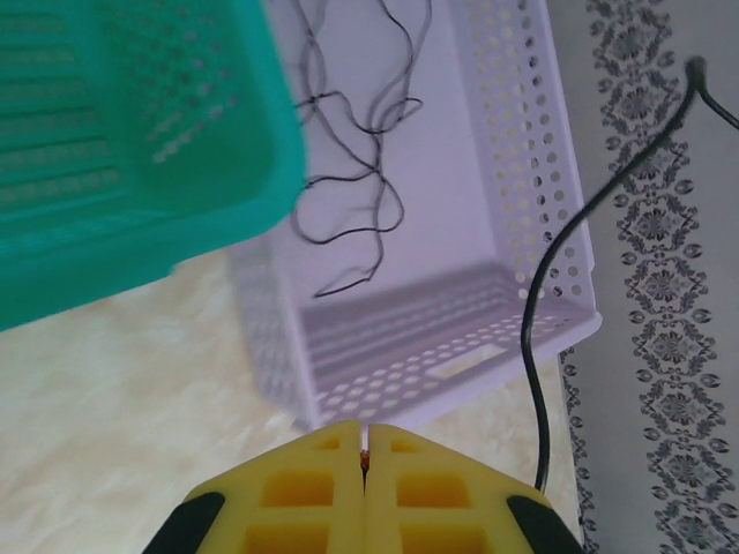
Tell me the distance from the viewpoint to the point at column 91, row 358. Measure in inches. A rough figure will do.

9 in

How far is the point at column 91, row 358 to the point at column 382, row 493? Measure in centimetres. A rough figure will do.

20 cm

